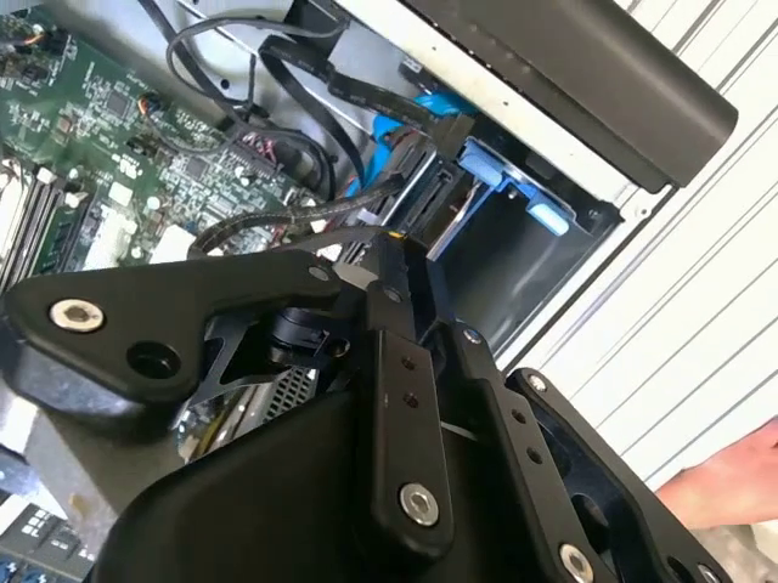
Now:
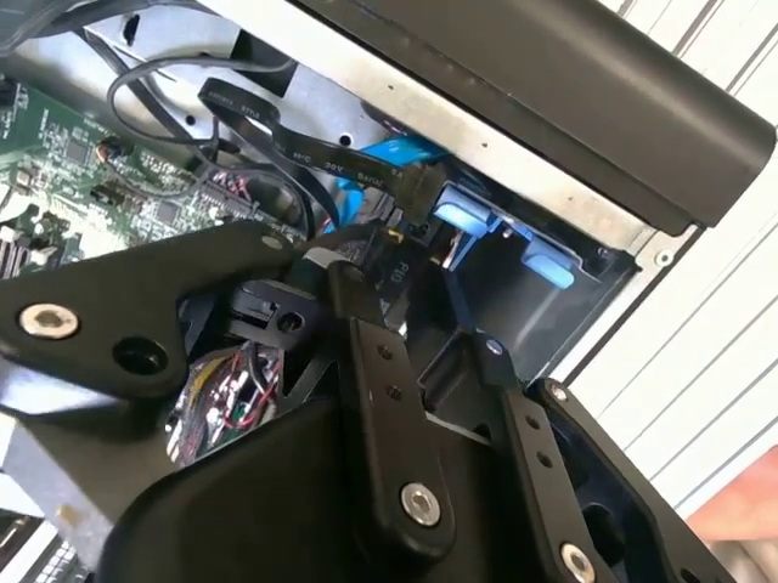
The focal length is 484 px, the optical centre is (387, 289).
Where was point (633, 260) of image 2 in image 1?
[618, 212]
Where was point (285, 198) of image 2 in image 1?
[306, 163]
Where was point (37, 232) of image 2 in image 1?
[71, 177]
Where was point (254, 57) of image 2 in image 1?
[304, 24]
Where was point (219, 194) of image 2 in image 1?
[247, 154]
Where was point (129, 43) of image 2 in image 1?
[194, 2]
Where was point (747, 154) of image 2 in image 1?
[713, 128]
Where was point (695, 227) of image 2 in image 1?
[670, 187]
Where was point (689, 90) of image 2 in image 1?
[672, 73]
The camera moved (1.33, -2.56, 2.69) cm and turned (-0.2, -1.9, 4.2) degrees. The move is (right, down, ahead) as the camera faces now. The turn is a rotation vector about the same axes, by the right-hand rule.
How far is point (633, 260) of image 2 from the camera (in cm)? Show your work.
Same point in image 1: (618, 212)
Lens distortion: small
Without the rotation = (618, 212) rotated by (0.2, 1.9, -4.2) degrees = (632, 191)
Parallax in y = 191 - 260 = -69 px
Pixels from centre = 191 - 289 = -98 px
Depth = (focal length × move down - pixels from centre × move ahead) / parallax = (484 × (-2.56) - (-98) × 2.69) / (-69) = (-1239.04 - (-263.62)) / (-69) = -975.42 / (-69) = 14.1 cm
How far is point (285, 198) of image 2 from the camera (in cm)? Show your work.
Same point in image 1: (306, 163)
Lens distortion: small
Without the rotation = (306, 163) rotated by (0.2, 1.9, -4.2) degrees = (313, 168)
Parallax in y = 168 - 198 = -30 px
Pixels from centre = 168 - 289 = -121 px
Depth = (focal length × move down - pixels from centre × move ahead) / parallax = (484 × (-2.56) - (-121) × 2.69) / (-30) = (-1239.04 - (-325.49)) / (-30) = -913.55 / (-30) = 30.5 cm
